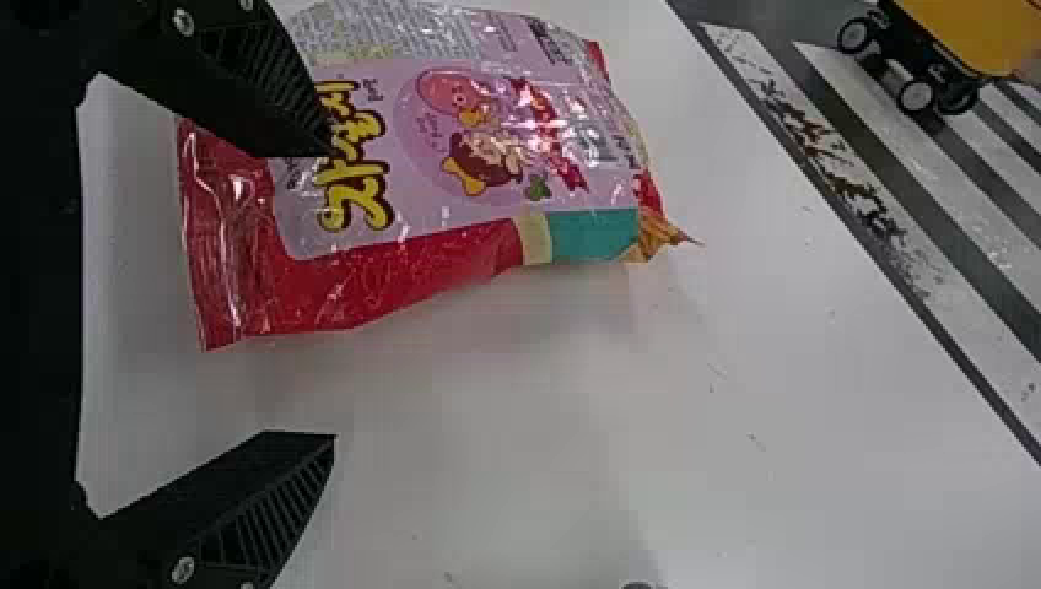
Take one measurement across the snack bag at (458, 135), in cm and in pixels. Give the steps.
Actual span ≈ 20.3 cm
Opposite edges: (182, 200), (617, 99)
Span in pixels = √((617 - 182)² + (200 - 99)²) = 447 px
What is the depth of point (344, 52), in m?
0.226
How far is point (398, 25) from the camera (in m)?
0.242
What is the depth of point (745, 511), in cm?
24.0
